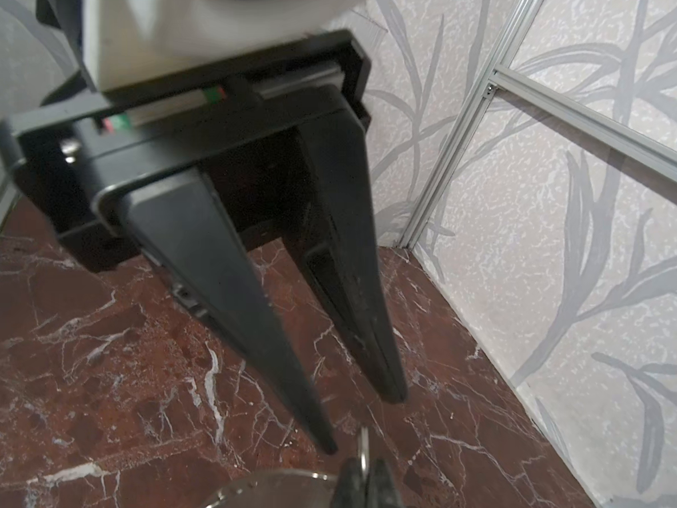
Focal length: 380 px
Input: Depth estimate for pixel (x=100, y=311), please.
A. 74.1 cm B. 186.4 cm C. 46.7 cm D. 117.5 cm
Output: C.
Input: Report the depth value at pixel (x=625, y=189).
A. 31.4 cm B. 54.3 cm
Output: B.
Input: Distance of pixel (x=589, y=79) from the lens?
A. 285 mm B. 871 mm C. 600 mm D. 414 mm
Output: C.
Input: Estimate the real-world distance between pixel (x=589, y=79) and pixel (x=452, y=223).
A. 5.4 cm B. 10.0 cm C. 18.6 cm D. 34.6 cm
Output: D.
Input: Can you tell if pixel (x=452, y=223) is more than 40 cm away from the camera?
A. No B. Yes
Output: B.
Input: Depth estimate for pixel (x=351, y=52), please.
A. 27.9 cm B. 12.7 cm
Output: B.
